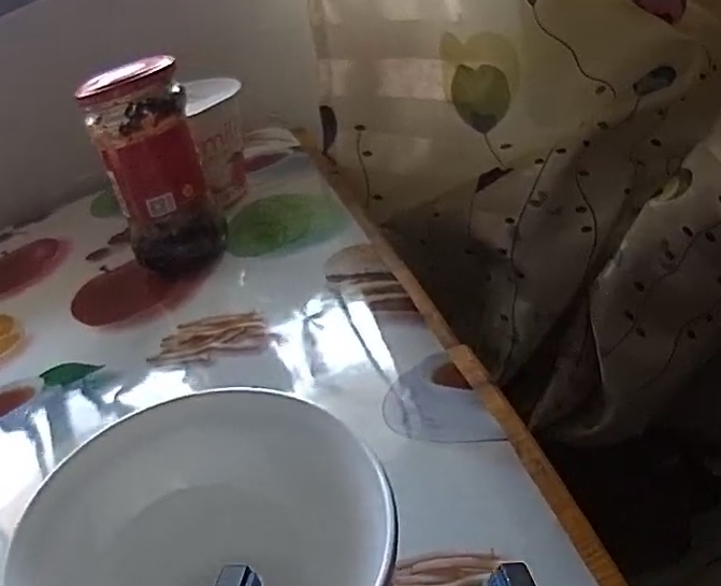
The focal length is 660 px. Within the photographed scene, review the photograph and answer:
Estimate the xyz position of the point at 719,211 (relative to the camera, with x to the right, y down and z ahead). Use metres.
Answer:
(0.244, -0.065, 0.406)

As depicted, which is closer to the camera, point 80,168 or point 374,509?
point 374,509

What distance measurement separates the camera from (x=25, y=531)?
0.549 feet

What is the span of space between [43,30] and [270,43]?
217 mm

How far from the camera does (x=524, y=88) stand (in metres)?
0.44

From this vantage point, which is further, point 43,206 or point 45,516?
point 43,206

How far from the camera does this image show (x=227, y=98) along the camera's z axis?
460 millimetres

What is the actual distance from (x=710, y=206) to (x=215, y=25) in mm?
455

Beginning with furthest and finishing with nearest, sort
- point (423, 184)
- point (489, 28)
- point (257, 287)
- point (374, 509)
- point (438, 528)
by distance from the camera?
point (423, 184)
point (489, 28)
point (257, 287)
point (438, 528)
point (374, 509)

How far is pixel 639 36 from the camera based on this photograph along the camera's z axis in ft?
1.49

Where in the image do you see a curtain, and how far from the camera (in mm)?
(586, 110), 454 mm

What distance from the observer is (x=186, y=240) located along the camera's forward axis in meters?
0.42

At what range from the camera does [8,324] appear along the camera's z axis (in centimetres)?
42.9

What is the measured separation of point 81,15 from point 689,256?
551 millimetres

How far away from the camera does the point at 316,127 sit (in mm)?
651

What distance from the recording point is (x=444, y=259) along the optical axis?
545 mm

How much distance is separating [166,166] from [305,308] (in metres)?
0.13

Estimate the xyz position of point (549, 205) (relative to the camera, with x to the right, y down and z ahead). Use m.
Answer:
(0.138, -0.067, 0.472)
